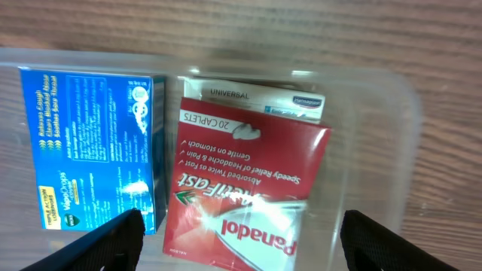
Between the container seen at column 372, row 114 and the blue box seen at column 96, row 114, which lies closer to the gripper fingers? Reply in plain English.

For the container seen at column 372, row 114 versus the blue box seen at column 96, row 114, the item nearer the tool tip is the blue box.

